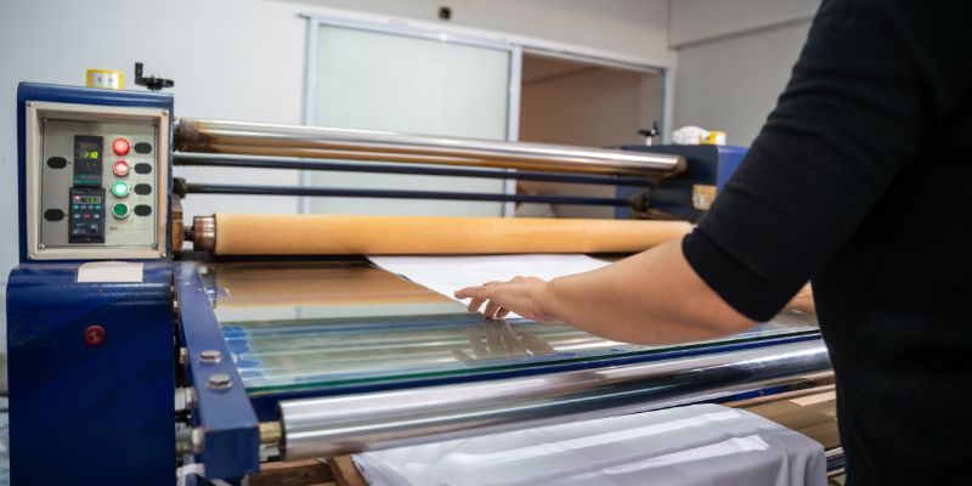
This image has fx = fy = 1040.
what is distance between the machine roller shaft near [420, 236] and the white fabric sheet near [482, 269]
I need it in m. Return JSON. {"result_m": 0.19}
Is the control panel box near [95, 181]'s width under 0.8 meters? Return JSON. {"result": true}
What distance separates the control panel box near [95, 181] from the camera (m)? Return JSON. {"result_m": 2.24}
Camera distance of the machine roller shaft near [420, 236] (m)? Return JSON. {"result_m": 2.64}
Work out how far the white fabric sheet near [482, 269] is from the camera's viewpoint. I need it in m. Return JSON. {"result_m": 2.57}
